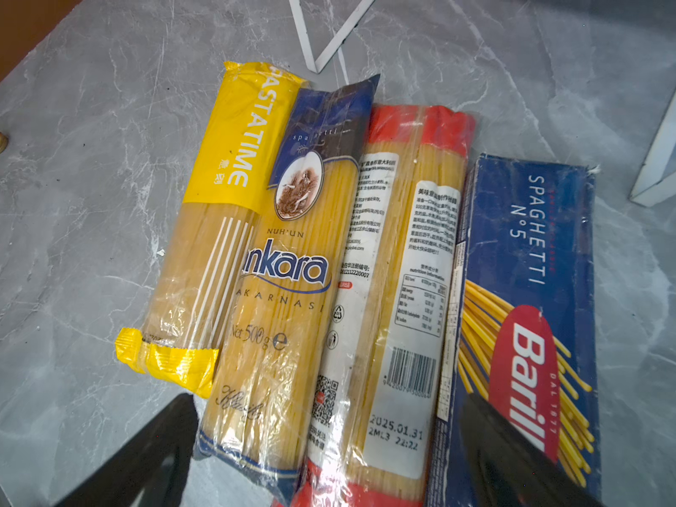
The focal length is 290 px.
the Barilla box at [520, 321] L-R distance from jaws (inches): right 4.0
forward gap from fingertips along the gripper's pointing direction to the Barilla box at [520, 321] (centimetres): 5.5
